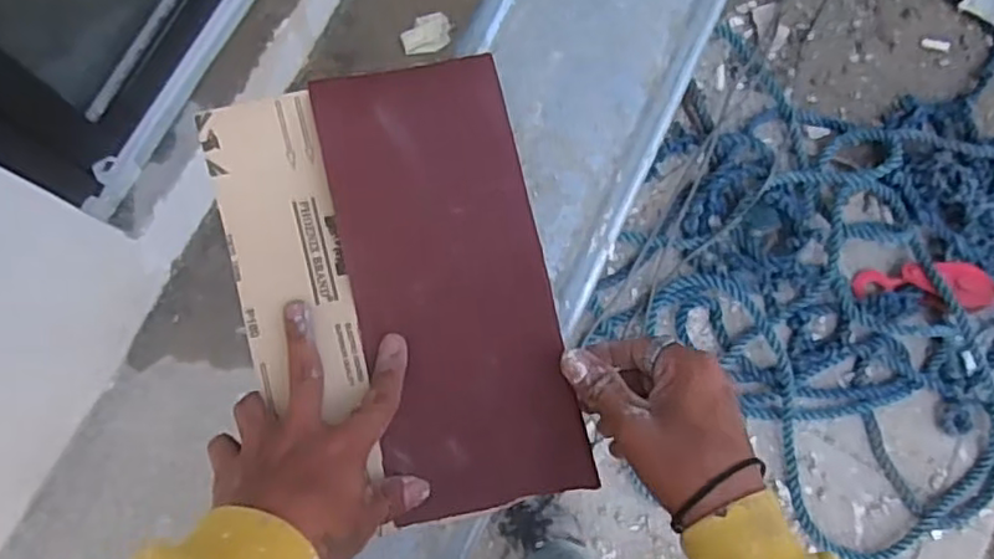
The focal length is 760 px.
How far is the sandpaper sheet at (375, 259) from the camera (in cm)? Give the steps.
Opposite edges: (340, 79), (449, 518)
Physical span ≈ 26.8 cm
Span in pixels = √((449 − 340)² + (518 − 79)²) = 452 px
Depth = focal length × physical span ÷ span in pixels = 760 × 26.8 ÷ 452 = 45.1 cm
